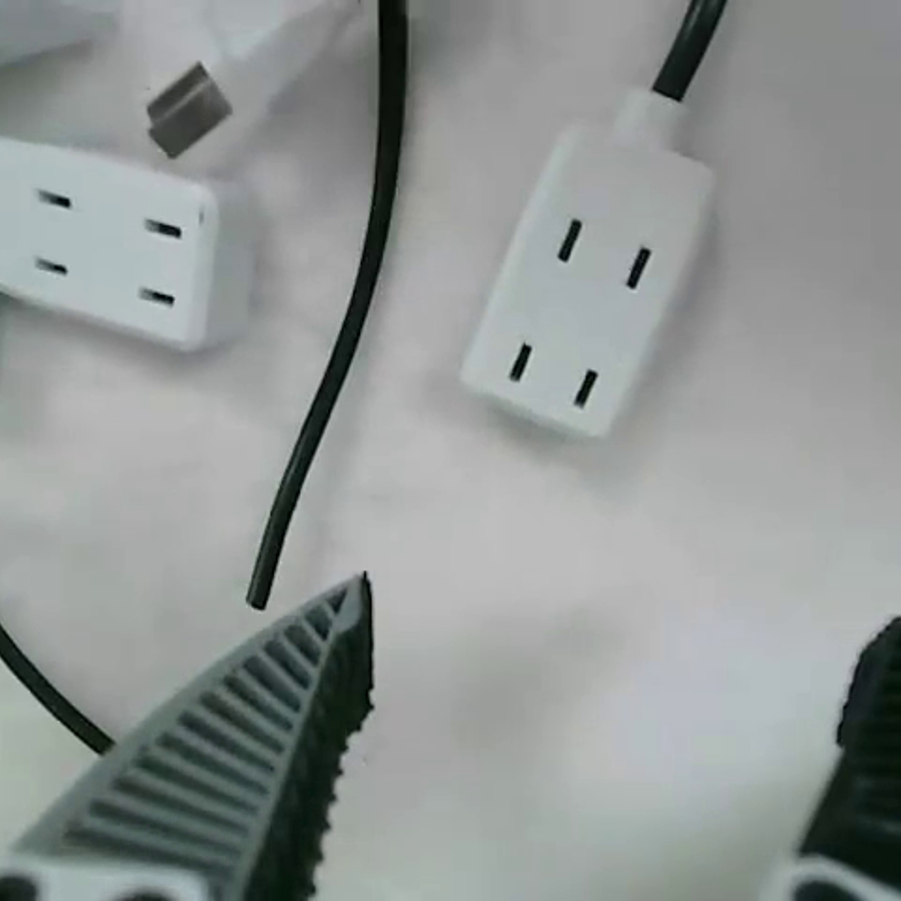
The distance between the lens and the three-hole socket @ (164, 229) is 0.150 m.
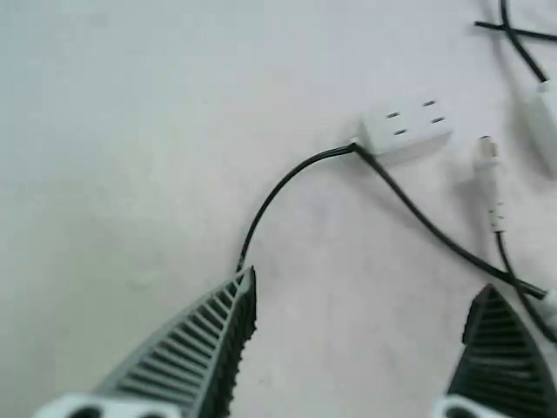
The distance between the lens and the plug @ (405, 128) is 0.227 m.
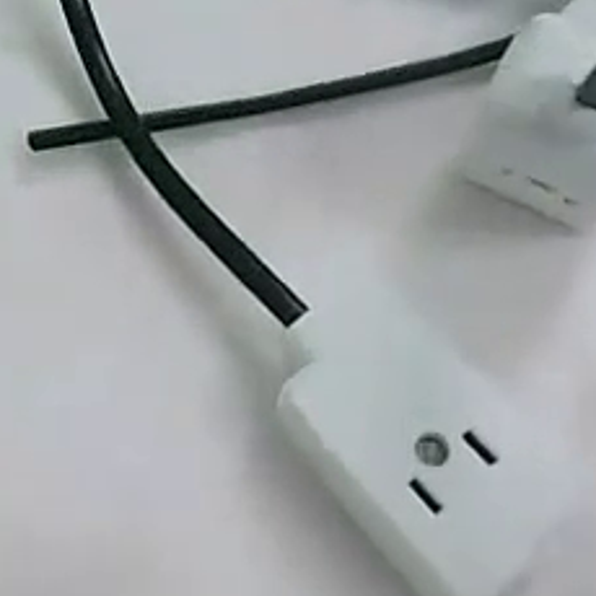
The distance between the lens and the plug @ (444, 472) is 0.194 m.
